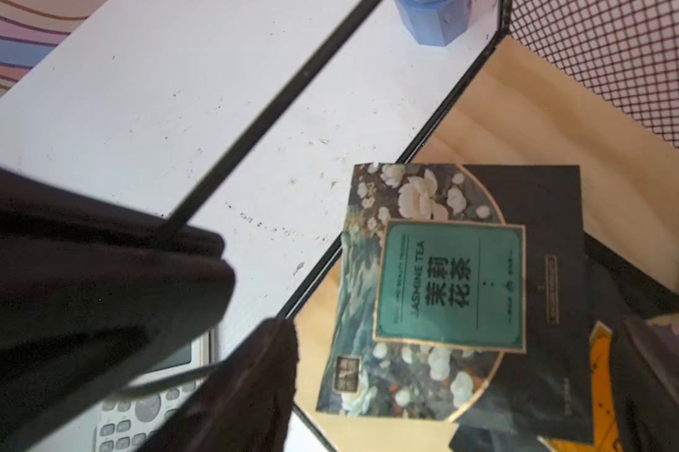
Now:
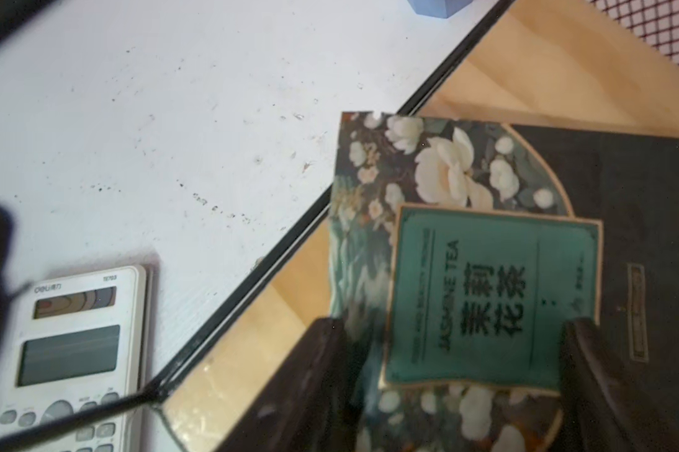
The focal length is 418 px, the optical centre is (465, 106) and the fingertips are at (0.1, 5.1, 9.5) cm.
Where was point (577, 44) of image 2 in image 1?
[534, 90]
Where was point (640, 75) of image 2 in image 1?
[580, 111]
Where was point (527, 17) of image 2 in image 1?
[496, 71]
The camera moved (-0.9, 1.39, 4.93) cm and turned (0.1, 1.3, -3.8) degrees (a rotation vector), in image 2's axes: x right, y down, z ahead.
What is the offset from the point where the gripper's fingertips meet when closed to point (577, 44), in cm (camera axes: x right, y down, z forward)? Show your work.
Match in image 1: (534, 90)
Lens distortion: small
Corrected for the turn = (534, 90) rotated by (-0.1, -1.3, 3.8) degrees = (525, 95)
Shift in x = 525 - 577 = -52 px
Pixels from centre = 525 - 465 = 60 px
Depth = (focal length * move right - pixels from centre * move ahead) / shift = (418 * (-0.9) - 60 * 4.93) / (-52) = (-376.2 - 295.8) / (-52) = -672 / (-52) = 12.9 cm
Right of the camera = (x - centre x) * depth / focal length = (577 - 465) * 12.9 / 418 = 3.5 cm
Down from the camera = (y - centre y) * depth / focal length = (44 - 106) * 12.9 / 418 = -1.9 cm
Offset = (right, down, depth) - fingertips = (3.5, -1.9, 12.9) - (0.1, 5.1, 9.5) = (3.4, -7.0, 3.4) cm
Between the fingers? no
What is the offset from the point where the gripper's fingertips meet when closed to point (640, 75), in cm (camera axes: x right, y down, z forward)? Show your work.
Match in image 1: (580, 111)
Lens distortion: small
Corrected for the turn = (580, 111) rotated by (-0.1, -1.3, 3.8) degrees = (569, 119)
Shift in x = 569 - 640 = -71 px
Pixels from centre = 569 - 465 = 104 px
Depth = (focal length * move right - pixels from centre * move ahead) / shift = (418 * (-0.9) - 104 * 4.93) / (-71) = (-376.2 - 512.72) / (-71) = -888.92 / (-71) = 12.5 cm
Right of the camera = (x - centre x) * depth / focal length = (640 - 465) * 12.5 / 418 = 5.2 cm
Down from the camera = (y - centre y) * depth / focal length = (75 - 106) * 12.5 / 418 = -0.9 cm
Offset = (right, down, depth) - fingertips = (5.2, -0.9, 12.5) - (0.1, 5.1, 9.5) = (5.1, -6.0, 3.0) cm
Between the fingers? no
